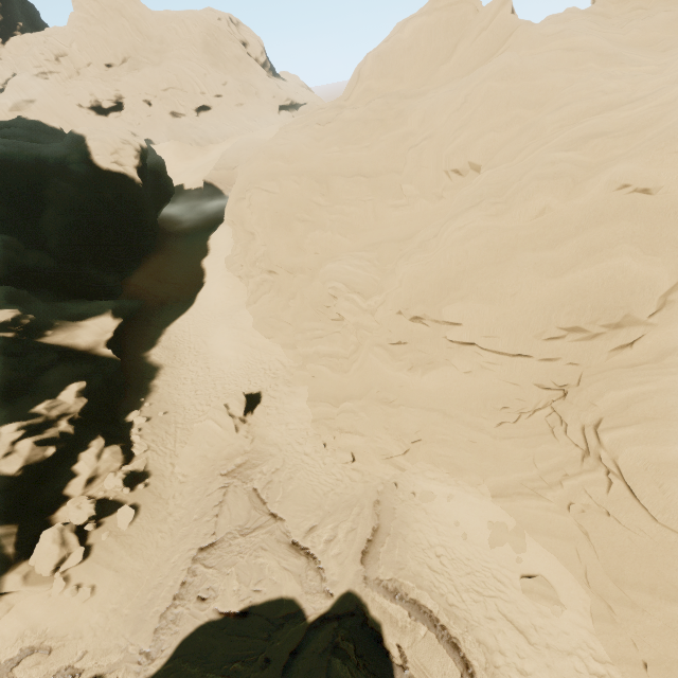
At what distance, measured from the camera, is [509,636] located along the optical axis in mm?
10477

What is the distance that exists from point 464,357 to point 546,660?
30.9 ft

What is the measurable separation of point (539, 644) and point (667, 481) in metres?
6.96

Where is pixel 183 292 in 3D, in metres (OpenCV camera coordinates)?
(-14.56, -4.32, 31.81)

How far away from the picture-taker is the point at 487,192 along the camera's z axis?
11.9m

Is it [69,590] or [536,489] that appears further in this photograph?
[69,590]

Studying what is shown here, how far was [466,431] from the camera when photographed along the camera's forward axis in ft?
45.0

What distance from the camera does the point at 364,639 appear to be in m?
11.0

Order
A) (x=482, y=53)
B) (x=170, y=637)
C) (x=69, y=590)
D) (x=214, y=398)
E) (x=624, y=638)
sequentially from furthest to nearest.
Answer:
(x=214, y=398) > (x=482, y=53) > (x=69, y=590) > (x=170, y=637) > (x=624, y=638)

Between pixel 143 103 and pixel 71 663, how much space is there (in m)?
77.2

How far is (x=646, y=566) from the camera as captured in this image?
26.8ft

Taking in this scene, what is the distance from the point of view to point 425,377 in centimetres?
1507

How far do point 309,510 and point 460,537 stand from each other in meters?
6.05

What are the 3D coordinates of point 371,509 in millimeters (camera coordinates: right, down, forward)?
(1343, 7069, 14094)

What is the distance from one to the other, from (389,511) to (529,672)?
5.94 m

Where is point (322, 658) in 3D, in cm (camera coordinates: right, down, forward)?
(-52, 1014, 1077)

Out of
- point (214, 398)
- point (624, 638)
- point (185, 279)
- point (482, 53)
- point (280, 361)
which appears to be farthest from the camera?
point (185, 279)

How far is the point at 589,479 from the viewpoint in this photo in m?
9.69

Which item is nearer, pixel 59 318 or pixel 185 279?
pixel 59 318

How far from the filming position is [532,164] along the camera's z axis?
1105 cm

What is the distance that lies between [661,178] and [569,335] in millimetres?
4362

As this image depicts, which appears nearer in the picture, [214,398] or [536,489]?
[536,489]

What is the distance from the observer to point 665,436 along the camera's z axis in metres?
7.50
